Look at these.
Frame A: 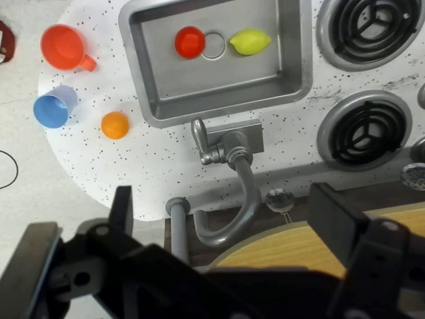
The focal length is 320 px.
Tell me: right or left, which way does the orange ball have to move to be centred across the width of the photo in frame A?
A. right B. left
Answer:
A
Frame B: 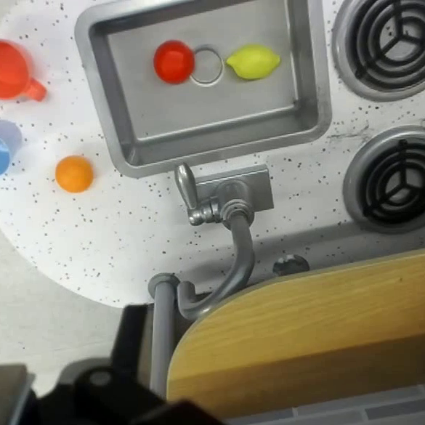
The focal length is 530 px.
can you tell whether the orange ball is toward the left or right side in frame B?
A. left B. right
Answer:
A
